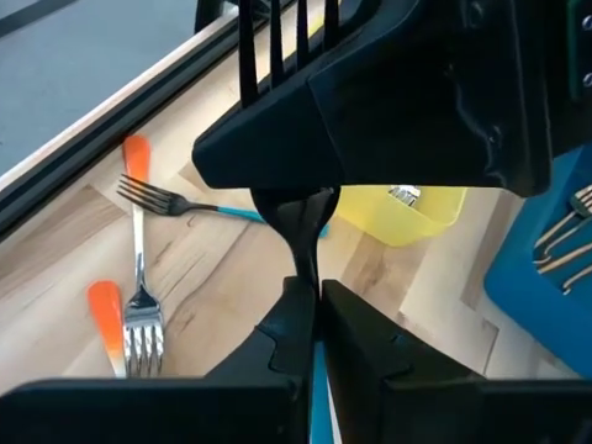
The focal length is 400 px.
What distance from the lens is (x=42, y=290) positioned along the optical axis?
267 mm

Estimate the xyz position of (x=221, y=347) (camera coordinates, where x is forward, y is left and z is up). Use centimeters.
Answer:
(28.4, 5.4, -9.0)

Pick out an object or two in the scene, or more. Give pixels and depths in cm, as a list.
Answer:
- loose silverware (136, 265): 29.1 cm

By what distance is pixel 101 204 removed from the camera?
12.04 inches

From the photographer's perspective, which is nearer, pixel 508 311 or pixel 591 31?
pixel 591 31

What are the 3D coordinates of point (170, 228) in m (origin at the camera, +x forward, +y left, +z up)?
(0.313, 0.099, -0.005)

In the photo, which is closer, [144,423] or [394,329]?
[144,423]

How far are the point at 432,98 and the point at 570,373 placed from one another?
0.376 metres

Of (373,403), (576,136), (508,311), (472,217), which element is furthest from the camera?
(472,217)

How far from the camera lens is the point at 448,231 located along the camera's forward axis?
1.280 feet

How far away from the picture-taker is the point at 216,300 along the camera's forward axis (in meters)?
0.298

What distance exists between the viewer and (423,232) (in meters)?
0.322

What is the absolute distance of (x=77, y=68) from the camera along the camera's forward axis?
4.499 feet

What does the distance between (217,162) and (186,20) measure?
178.2 cm

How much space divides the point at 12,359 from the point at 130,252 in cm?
9.9

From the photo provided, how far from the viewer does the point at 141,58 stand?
4.824ft

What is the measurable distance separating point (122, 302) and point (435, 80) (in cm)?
26.1

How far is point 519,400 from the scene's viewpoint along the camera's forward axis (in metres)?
0.036
